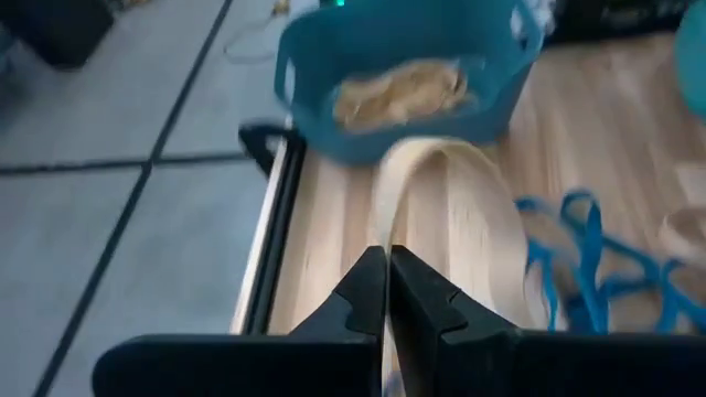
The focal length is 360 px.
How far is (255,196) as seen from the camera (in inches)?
63.01

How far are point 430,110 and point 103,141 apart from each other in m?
2.37

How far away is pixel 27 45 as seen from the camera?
2.62m

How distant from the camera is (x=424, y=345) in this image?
0.07 meters

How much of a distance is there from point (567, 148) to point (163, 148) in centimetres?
203.9

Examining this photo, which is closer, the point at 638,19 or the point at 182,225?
the point at 638,19

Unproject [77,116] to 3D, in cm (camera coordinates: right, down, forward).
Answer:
(-185.2, -57.0, 235.9)

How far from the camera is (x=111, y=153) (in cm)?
204.7

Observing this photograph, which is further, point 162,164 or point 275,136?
point 162,164

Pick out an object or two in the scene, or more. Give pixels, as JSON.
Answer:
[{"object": "tan rubber band", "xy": [393, 190]}]

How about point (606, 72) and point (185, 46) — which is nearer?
point (606, 72)

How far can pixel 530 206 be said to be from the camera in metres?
0.36

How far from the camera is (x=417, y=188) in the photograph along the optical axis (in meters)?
0.41

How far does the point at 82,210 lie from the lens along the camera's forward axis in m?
1.85

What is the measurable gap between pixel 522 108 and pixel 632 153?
4.93 inches

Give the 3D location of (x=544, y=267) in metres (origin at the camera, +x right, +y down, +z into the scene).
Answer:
(0.172, 0.060, 0.324)

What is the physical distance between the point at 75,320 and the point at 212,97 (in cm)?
130.8

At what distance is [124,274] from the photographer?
5.117 ft
